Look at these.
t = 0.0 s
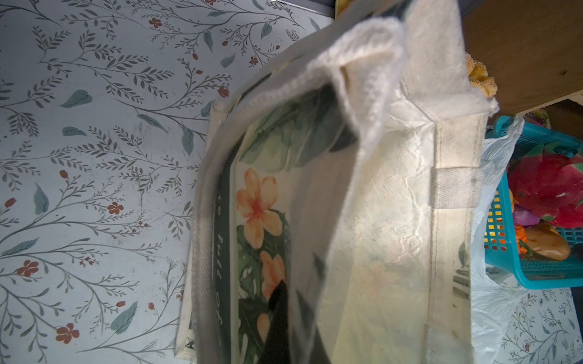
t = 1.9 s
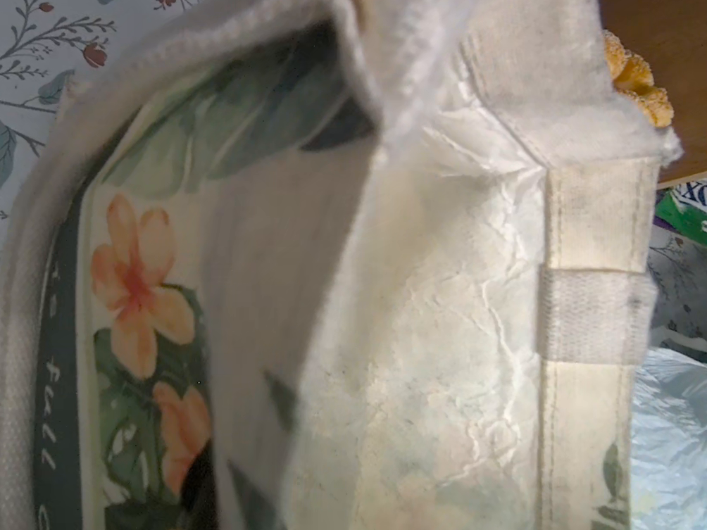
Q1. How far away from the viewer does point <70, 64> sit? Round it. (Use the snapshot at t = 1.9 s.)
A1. 0.27 m

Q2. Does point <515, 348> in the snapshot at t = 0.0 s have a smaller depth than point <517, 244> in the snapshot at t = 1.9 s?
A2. nope

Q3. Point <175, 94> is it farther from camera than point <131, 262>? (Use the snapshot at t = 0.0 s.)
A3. yep

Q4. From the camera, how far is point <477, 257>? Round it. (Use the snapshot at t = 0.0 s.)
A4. 0.33 m

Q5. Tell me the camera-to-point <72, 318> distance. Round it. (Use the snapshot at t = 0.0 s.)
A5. 0.22 m

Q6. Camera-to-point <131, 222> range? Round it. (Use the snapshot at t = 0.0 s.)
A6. 0.25 m

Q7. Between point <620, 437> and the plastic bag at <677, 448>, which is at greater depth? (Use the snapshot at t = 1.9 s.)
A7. the plastic bag at <677, 448>

